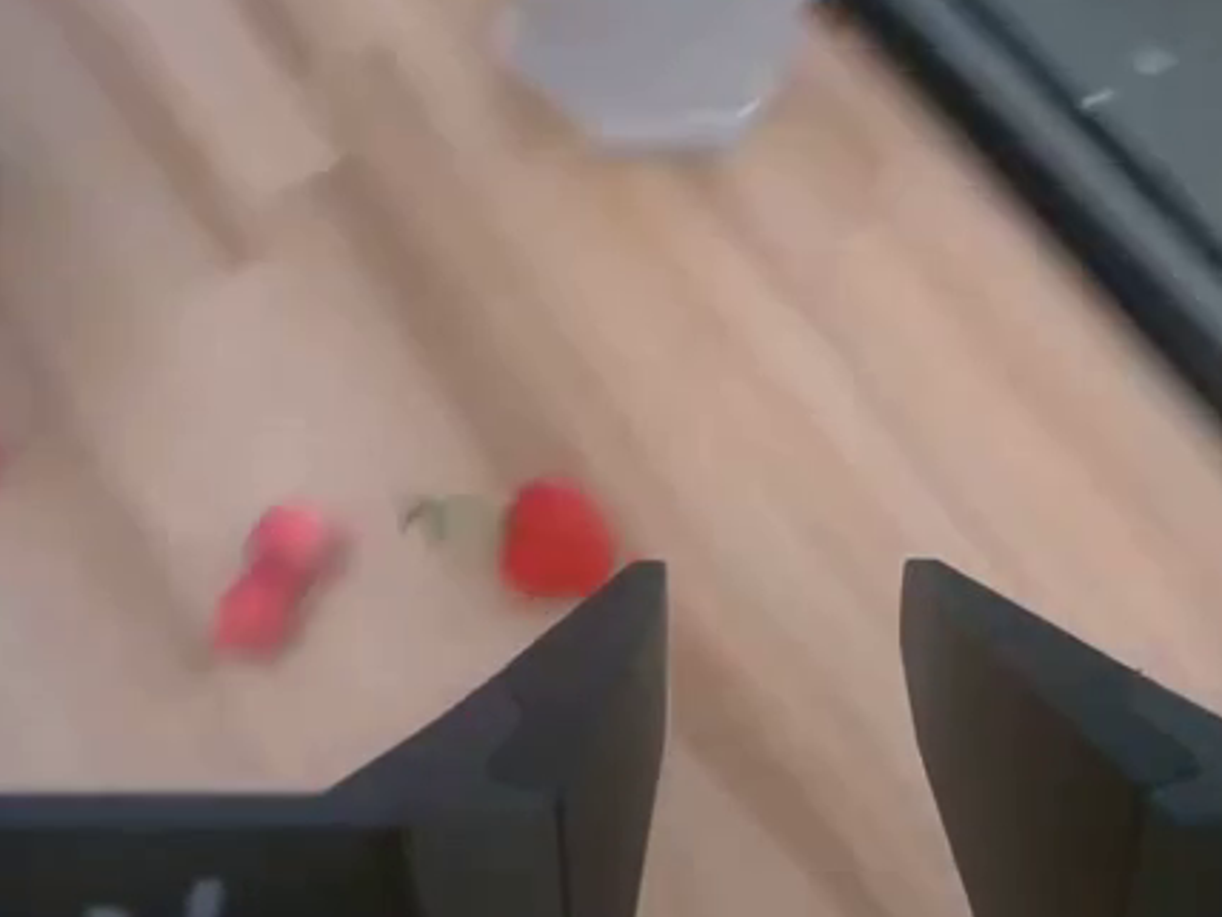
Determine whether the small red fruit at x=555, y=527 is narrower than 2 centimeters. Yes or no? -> No
